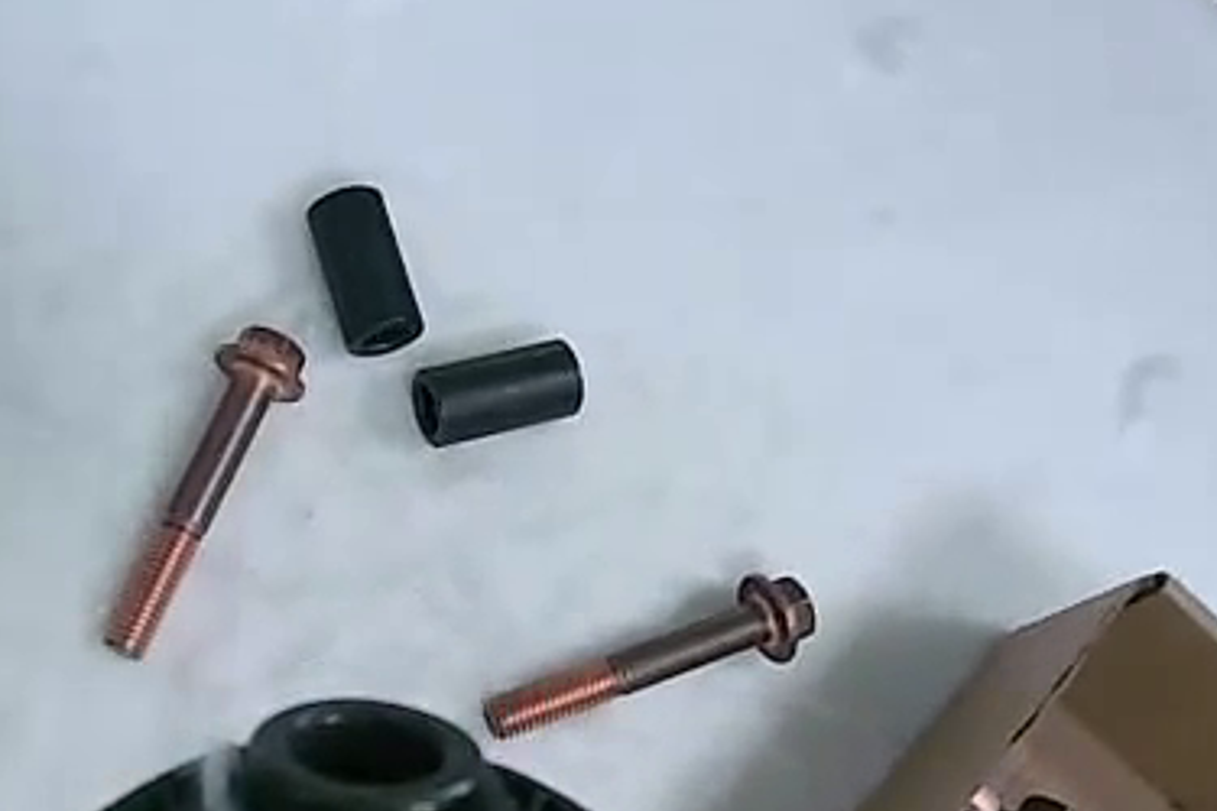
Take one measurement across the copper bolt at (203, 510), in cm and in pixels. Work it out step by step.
Physical span ≈ 7.1 cm
Edge pixels: (149, 647), (276, 331)
Span in pixels = √((276 - 149)² + (647 - 331)²) = 341 px
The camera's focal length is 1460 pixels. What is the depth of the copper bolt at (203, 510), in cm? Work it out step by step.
Depth = focal length · physical span / span in pixels = 1460 · 7.1 / 341 = 30.4 cm
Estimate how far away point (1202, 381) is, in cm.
38.3
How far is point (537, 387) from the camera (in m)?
0.318
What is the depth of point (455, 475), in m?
0.324
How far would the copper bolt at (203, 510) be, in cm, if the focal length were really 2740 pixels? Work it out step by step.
Depth = focal length · physical span / span in pixels = 2740 · 7.1 / 341 = 57.0 cm
